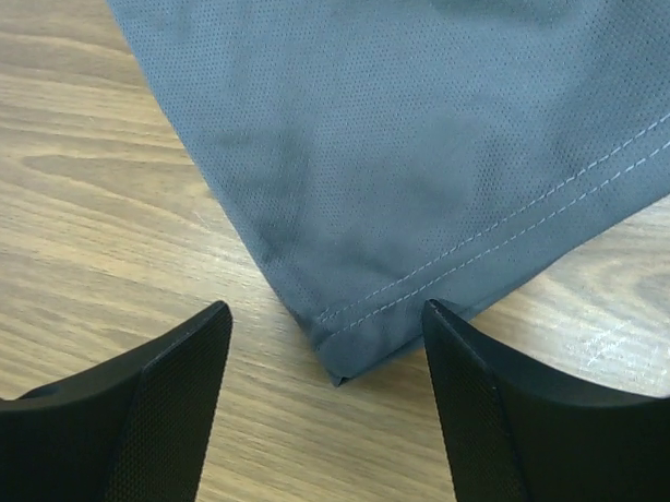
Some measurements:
What's the distance from my viewpoint to the point at (x=193, y=392)?
0.114 meters
How far from the camera would you say the grey shirt at (x=426, y=134) is?
0.145 meters
Report the depth value at the point at (x=312, y=55).
0.151 meters
In this picture, how far from the camera is the point at (x=277, y=93)?
0.157 meters
Compare the point at (x=535, y=380) with the point at (x=447, y=494): which one is closer to the camera?
the point at (x=535, y=380)
Guess how far the point at (x=34, y=179) is from the lens.
0.198 meters
Depth of the point at (x=104, y=131) from the viewer?
0.183 meters
